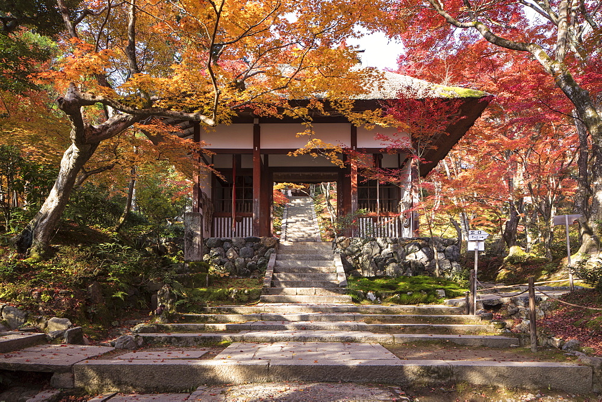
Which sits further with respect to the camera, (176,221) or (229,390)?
(176,221)

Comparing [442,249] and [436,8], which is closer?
[436,8]

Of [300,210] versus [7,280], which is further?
[300,210]

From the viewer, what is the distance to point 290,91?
8047 mm

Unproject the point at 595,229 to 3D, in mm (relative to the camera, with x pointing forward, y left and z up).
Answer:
(9617, -7180, -697)

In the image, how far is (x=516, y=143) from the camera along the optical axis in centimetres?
1183

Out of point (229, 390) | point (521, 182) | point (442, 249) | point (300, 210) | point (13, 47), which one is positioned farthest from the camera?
point (300, 210)

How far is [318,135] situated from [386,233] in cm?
372

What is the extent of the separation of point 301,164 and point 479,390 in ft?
34.0

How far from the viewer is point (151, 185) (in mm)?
12672

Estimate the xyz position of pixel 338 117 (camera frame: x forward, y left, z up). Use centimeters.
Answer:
(1219, -116, 257)

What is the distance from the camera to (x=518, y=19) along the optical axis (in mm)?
10852

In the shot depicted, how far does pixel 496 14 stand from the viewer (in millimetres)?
10648

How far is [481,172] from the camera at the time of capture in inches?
534

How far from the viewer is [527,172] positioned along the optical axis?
40.5 ft

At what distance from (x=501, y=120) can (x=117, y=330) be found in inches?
624

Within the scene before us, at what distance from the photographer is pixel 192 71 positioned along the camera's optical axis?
7.82m

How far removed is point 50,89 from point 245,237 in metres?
8.60

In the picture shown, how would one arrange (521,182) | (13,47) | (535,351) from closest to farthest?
1. (535,351)
2. (13,47)
3. (521,182)

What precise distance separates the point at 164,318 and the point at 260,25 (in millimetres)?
5696

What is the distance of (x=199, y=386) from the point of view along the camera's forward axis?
457cm

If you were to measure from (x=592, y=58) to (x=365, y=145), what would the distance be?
19.6 feet

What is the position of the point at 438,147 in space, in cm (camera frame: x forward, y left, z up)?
(1330, -464, 180)
